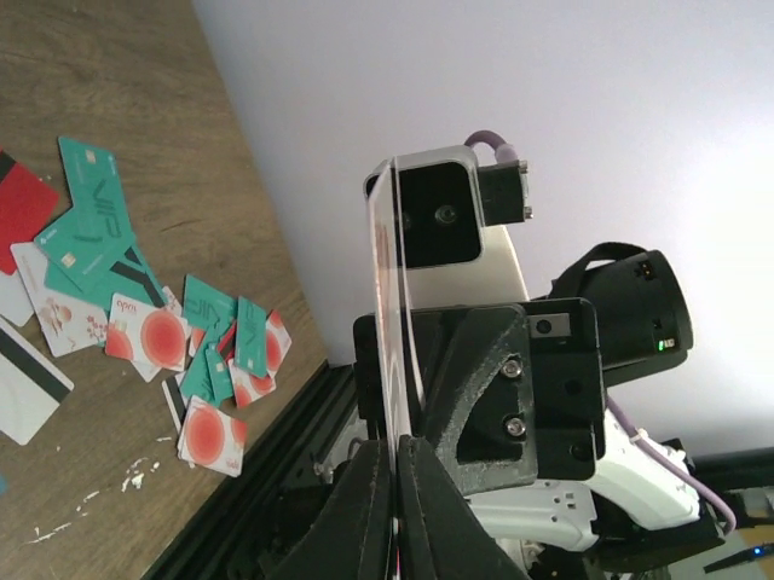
### In a depth visualization where nearer surfaces are drawn brighter, which would appear brighter, the red card @ <28, 199> or the teal credit card @ <250, 317>? Answer in JSON.
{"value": "the red card"}

### If the red card @ <28, 199> drifted to the right in the image, would it gain clearance from the teal credit card @ <250, 317>? Answer in JSON.
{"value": "no"}

### Tap the white VIP card @ <213, 440> on its left side, camera view. Does the white VIP card @ <213, 440> end up farther or closer, relative to the red card @ <28, 199>? Answer in JSON.
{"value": "farther"}

### Does the red card @ <28, 199> fall short of being as far from the camera as the teal credit card @ <250, 317>? Answer in JSON.
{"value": "yes"}

### With scissors working down from the picture's top, which of the teal credit card @ <250, 317> or the white VIP card @ <213, 440> do they reach first? Answer in JSON.
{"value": "the teal credit card"}

